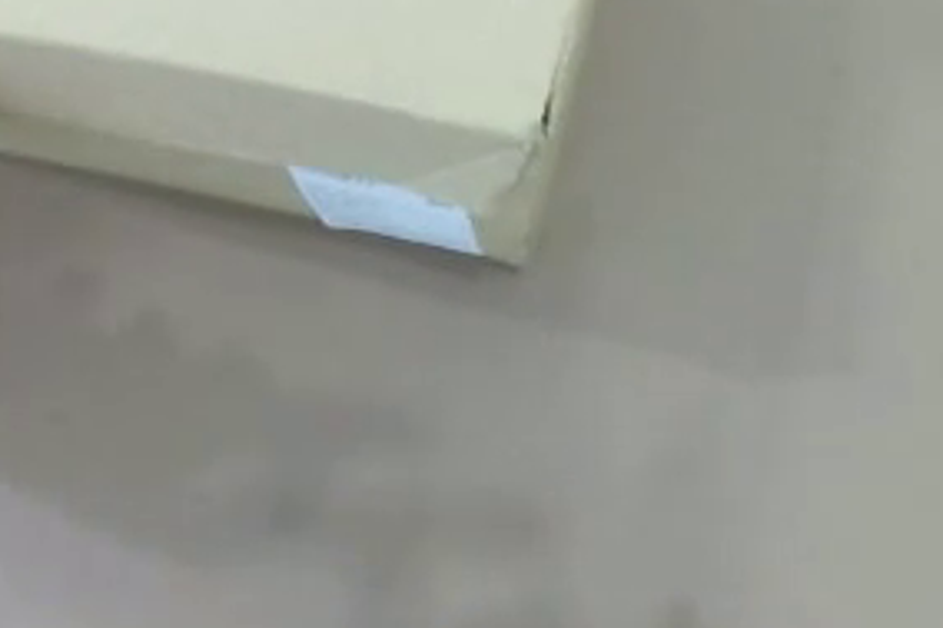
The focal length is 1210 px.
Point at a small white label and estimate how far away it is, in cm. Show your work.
Position in the image: (386, 201)
Edge pixels: (299, 194), (472, 227)
Apparent span = √((472 - 299)² + (227 - 194)²) = 176 px
Real span ≈ 5.4 cm
Distance from the camera = focal length × real span / apparent span = 1210 × 5.4 / 176 = 37.1 cm
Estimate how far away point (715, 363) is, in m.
0.39
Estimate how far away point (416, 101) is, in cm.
27.2
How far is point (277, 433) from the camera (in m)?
0.38
